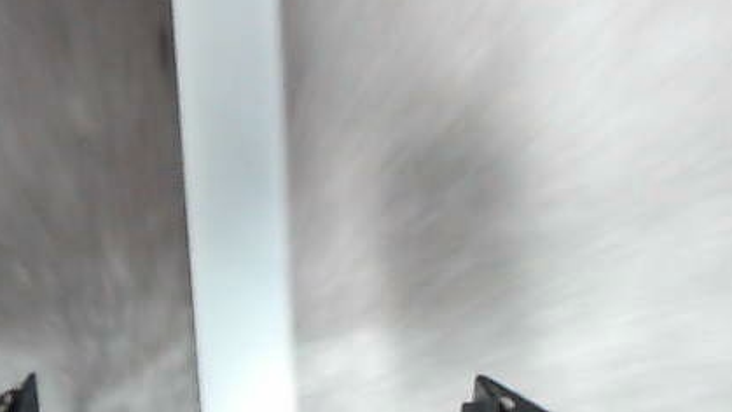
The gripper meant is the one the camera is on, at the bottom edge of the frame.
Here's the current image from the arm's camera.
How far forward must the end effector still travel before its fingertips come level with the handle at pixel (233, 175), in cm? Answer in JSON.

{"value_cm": 3.2}

